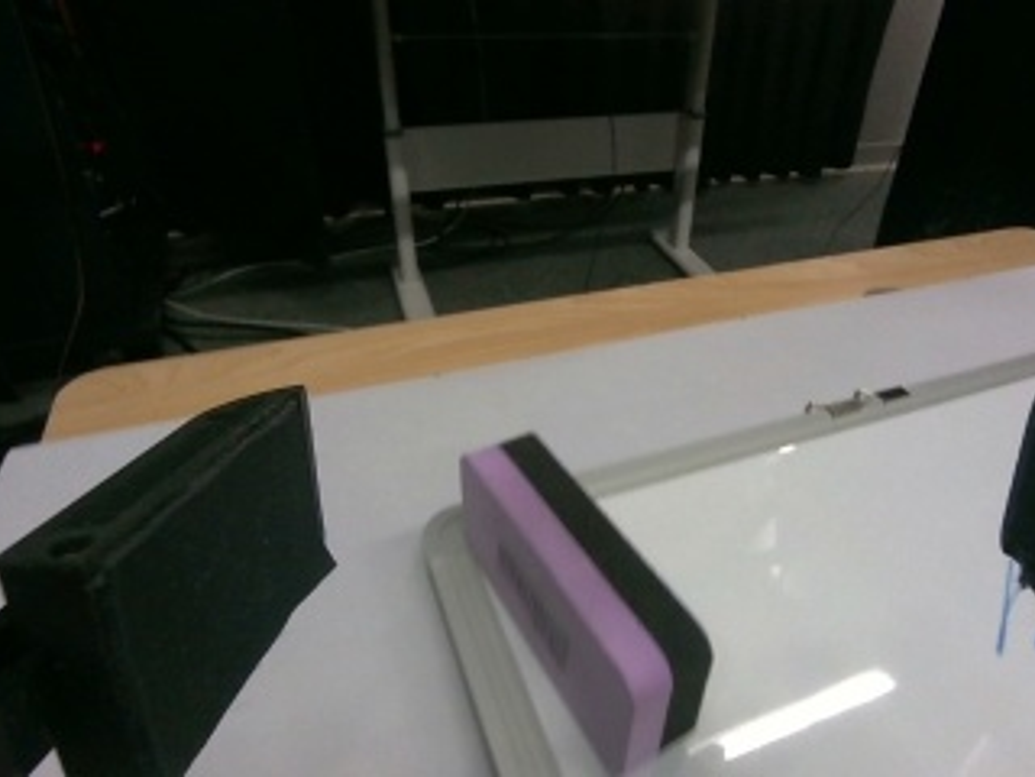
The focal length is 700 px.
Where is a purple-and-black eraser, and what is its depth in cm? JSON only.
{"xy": [616, 639], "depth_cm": 18.5}
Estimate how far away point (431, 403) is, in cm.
36.6
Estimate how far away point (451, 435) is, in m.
0.345
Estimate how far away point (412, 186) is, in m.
1.684
